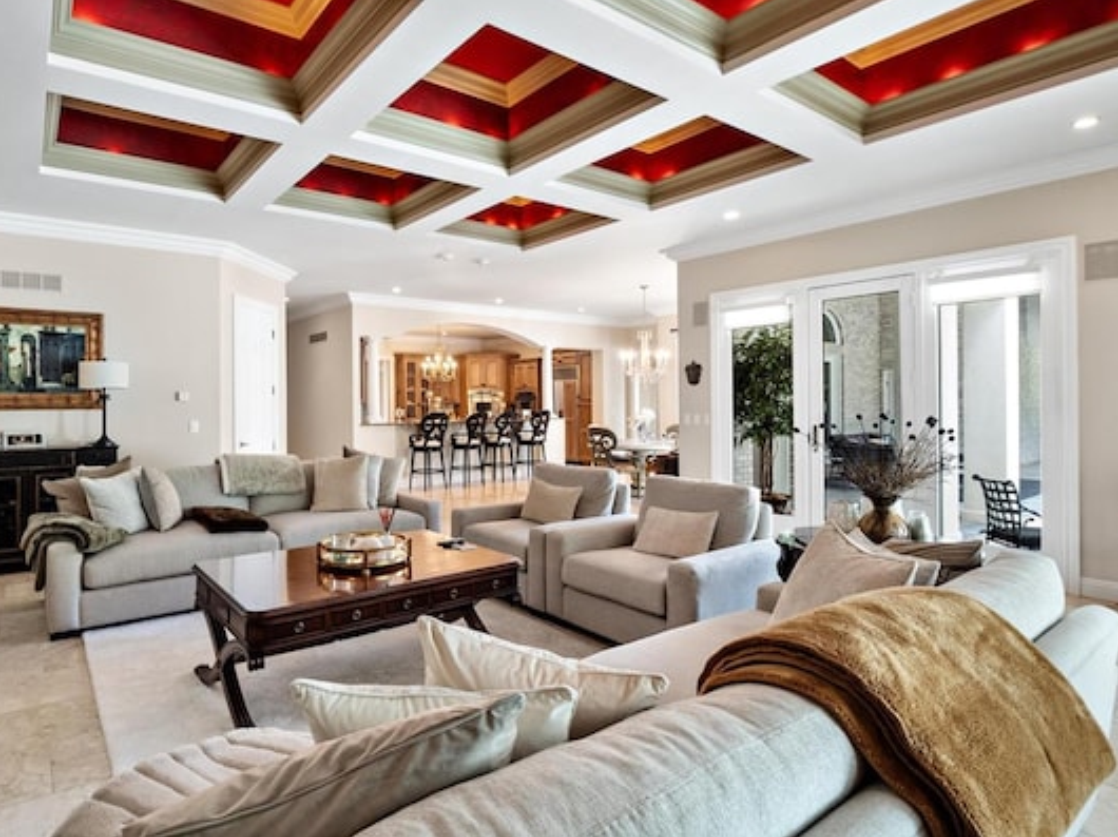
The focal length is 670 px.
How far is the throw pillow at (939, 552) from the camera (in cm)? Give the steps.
Endpoints: (886, 547), (984, 544)
Real span ≈ 32.3 cm
Span in the image = √((984 - 886)² + (547 - 544)²) = 98 px
Distance from the camera = focal length · real span / span in the image = 670 · 32.3 / 98 = 220.8 cm
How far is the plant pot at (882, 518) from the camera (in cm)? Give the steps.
Endpoints: (857, 526), (907, 526)
Real span ≈ 21.4 cm
Span in the image = 907 - 857 = 50 px
Distance from the camera = focal length · real span / span in the image = 670 · 21.4 / 50 = 286.8 cm
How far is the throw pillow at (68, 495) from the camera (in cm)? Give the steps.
Endpoints: (42, 481), (90, 517)
Real span ≈ 36.5 cm
Span in the image = √((90 - 42)² + (517 - 481)²) = 60 px
Distance from the camera = focal length · real span / span in the image = 670 · 36.5 / 60 = 407.6 cm
